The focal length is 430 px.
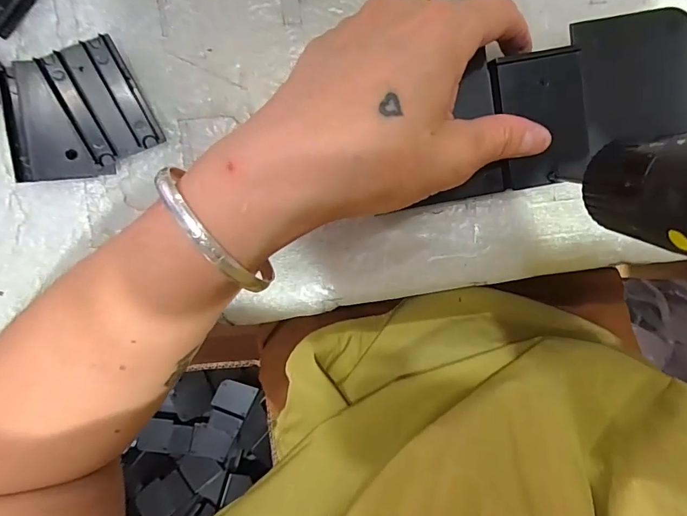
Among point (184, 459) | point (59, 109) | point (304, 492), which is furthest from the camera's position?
point (184, 459)

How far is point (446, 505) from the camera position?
15.5cm

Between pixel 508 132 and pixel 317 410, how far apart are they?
0.227 meters

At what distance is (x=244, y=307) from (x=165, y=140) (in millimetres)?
95

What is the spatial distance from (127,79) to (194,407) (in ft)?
2.690

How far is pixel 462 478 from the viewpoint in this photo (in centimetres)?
16.1

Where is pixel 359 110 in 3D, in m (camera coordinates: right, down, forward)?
(0.006, -0.047, 0.135)

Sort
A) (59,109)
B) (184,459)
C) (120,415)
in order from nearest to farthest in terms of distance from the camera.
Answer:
(120,415)
(59,109)
(184,459)

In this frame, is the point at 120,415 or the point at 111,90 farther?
the point at 111,90

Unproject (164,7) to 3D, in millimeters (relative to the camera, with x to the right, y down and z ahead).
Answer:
(-88, -126, 216)

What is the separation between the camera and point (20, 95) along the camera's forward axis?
0.214 metres

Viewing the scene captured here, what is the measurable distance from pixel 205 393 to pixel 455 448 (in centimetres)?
81.8

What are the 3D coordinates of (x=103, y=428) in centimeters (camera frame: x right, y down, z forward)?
(-9.3, 6.6, 18.7)

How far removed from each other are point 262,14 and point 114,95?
0.269 ft

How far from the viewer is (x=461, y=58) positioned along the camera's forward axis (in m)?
0.145

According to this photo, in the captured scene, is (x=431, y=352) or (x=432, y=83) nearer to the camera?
(x=432, y=83)

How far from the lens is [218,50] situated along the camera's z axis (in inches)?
8.52

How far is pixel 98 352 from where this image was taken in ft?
0.543

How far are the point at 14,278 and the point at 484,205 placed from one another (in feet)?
0.809

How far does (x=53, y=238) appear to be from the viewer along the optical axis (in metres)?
0.236

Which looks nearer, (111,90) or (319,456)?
(111,90)

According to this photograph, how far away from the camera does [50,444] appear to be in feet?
0.595

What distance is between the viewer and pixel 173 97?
8.69 inches
